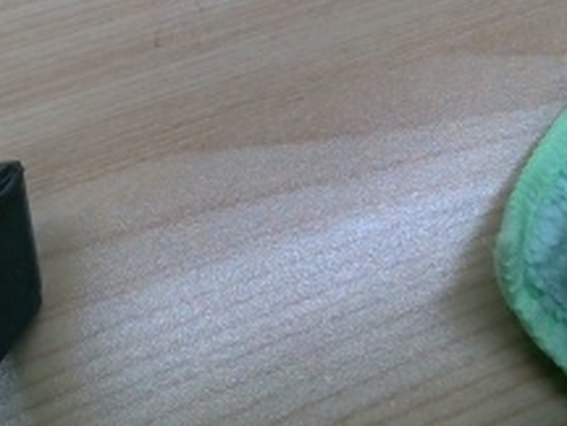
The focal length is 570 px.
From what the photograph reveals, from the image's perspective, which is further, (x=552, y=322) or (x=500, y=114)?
(x=500, y=114)

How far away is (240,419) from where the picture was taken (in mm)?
89

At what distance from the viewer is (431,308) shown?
9.7 centimetres

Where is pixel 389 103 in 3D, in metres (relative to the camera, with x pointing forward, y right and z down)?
(0.111, 0.021, -0.021)

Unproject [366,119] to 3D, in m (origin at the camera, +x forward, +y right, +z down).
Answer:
(0.110, 0.016, -0.018)

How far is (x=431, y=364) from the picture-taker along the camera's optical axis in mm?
94

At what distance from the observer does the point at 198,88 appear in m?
0.111

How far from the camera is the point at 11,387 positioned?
0.090 meters

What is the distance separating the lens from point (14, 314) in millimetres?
78

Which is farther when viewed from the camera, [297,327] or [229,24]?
[229,24]

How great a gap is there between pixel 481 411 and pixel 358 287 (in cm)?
2.7

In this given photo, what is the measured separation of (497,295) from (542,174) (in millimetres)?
22

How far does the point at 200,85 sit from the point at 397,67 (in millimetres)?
40

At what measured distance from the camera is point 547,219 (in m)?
0.091

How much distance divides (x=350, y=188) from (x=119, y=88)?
49mm

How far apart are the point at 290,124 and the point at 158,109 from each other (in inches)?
1.00

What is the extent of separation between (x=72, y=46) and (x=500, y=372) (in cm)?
10.0

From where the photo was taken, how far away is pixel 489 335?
9.6 cm

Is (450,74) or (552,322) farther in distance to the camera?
(450,74)

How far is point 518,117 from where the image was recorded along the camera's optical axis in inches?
4.38

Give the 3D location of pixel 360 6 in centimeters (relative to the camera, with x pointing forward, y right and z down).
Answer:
(12.0, 1.6, -4.4)
